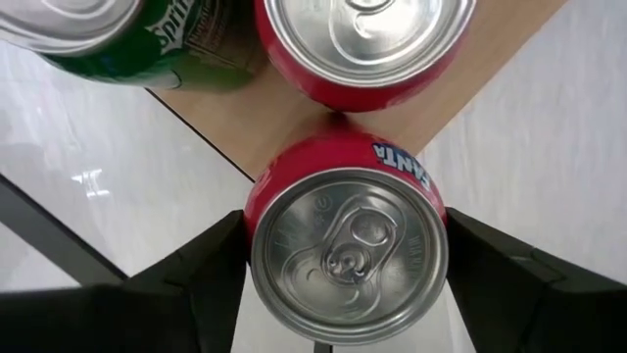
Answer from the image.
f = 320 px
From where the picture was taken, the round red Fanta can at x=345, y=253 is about 3 in away.
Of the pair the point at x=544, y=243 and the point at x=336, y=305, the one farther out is the point at x=544, y=243.
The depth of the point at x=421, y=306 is 4 in.
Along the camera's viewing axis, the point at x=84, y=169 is 11 in out.
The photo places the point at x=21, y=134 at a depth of 11 in.
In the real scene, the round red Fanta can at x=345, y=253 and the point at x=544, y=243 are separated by 10 in, point to point.
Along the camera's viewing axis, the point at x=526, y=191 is 10 in out.
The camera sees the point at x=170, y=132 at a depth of 10 in.
